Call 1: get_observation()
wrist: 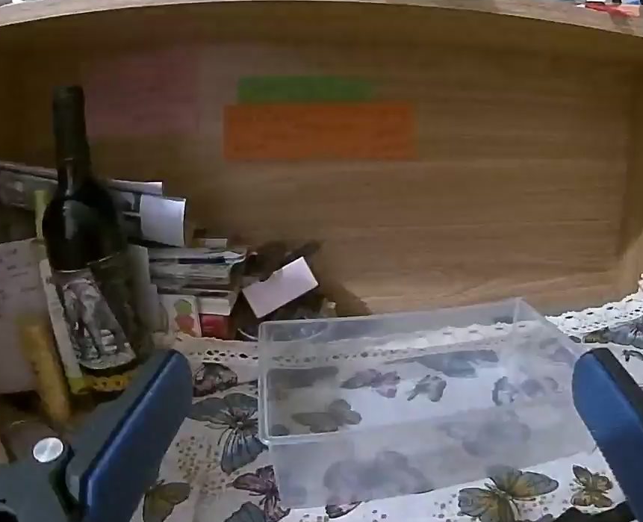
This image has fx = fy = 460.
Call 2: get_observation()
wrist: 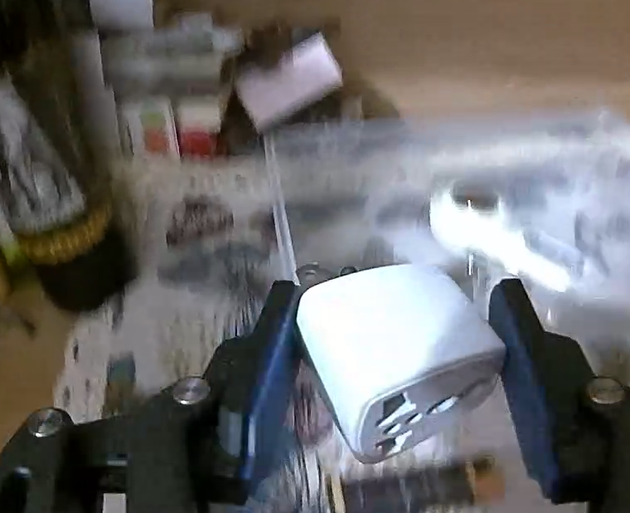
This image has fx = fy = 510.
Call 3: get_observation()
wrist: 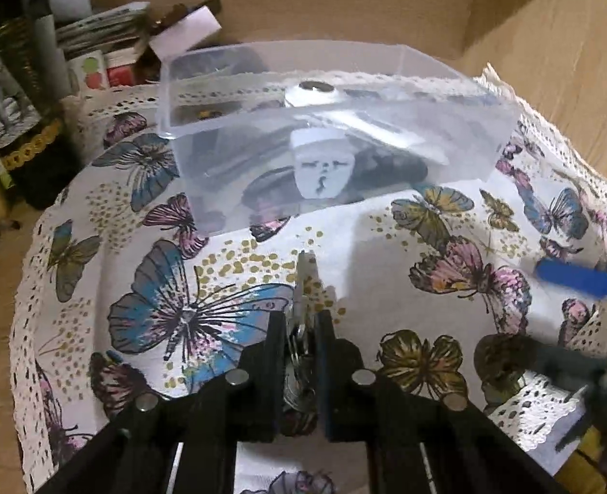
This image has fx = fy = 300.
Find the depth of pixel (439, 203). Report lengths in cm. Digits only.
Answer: 20.0
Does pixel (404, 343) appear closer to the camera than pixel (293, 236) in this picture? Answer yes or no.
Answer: Yes.
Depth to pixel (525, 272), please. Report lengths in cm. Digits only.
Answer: 16.6
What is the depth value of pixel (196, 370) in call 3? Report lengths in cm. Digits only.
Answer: 11.8
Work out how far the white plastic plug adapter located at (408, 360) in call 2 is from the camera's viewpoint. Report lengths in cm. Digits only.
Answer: 9.2
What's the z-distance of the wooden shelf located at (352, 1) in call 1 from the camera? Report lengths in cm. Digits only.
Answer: 25.1
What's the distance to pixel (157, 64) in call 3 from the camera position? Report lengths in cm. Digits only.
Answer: 23.3
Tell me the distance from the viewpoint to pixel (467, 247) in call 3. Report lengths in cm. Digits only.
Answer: 17.6
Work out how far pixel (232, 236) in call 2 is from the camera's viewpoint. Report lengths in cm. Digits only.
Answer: 33.3
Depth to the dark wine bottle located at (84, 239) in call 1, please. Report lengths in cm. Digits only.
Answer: 31.5
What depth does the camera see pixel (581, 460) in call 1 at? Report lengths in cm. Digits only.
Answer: 29.9
